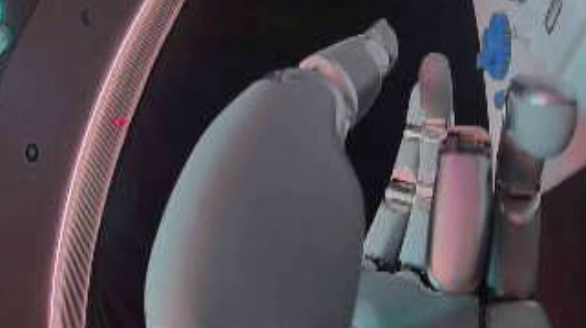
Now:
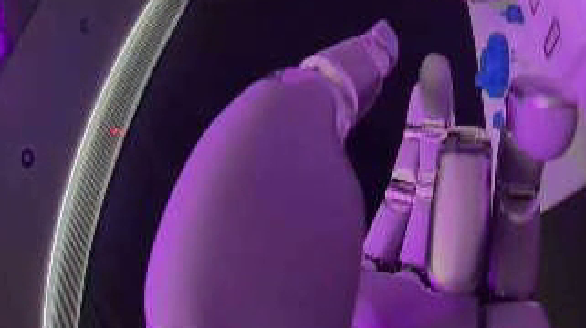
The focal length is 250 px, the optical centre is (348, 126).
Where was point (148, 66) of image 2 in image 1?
[152, 52]
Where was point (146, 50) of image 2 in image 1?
[150, 37]
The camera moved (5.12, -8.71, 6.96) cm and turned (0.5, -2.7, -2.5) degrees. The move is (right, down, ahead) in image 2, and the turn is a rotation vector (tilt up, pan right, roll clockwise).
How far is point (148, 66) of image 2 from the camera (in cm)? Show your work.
Same point in image 1: (152, 52)
Lens distortion: too large to triangulate
Depth by eye ~ 89.9 cm
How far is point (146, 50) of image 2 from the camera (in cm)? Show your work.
Same point in image 1: (150, 37)
Lens distortion: too large to triangulate
Depth by eye ~ 89.9 cm
